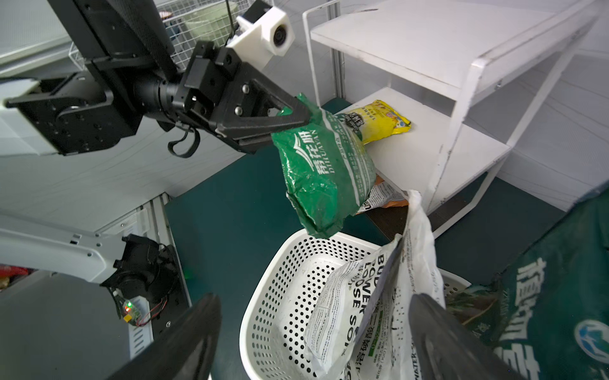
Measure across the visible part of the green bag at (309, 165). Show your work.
True size ≈ 12.0 cm
Edges: (271, 137), (361, 204)
Size in pixels = sqrt((361 - 271)^2 + (204 - 137)^2) = 112 px
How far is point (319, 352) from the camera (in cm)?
30.4
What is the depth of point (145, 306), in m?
0.467
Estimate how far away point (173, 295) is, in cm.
47.1
